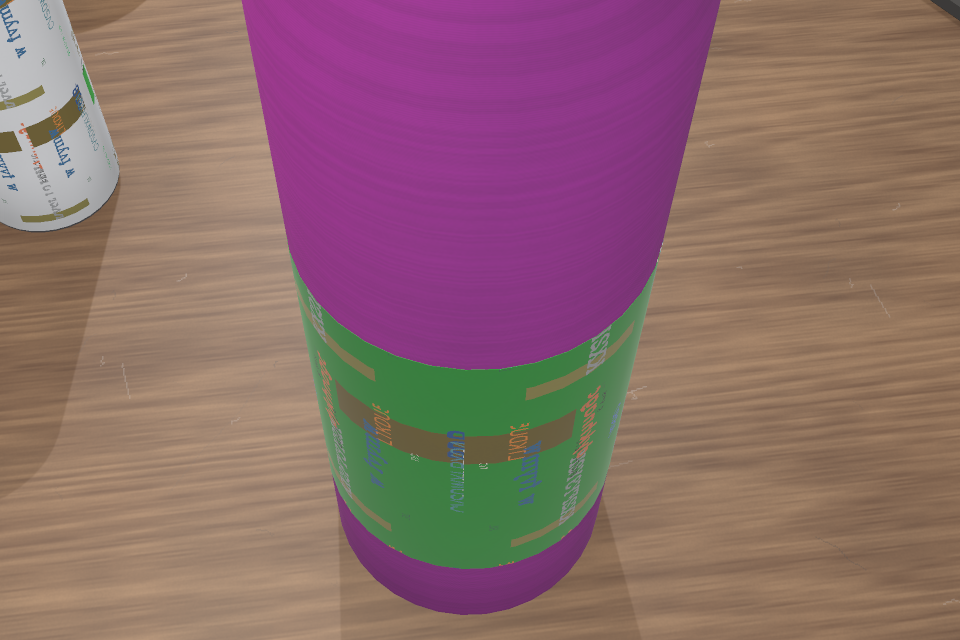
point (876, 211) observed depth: 48.6cm
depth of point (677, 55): 20.7cm
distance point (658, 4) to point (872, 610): 26.3cm
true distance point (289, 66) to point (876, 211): 33.5cm
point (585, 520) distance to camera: 37.7cm
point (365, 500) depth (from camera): 34.8cm
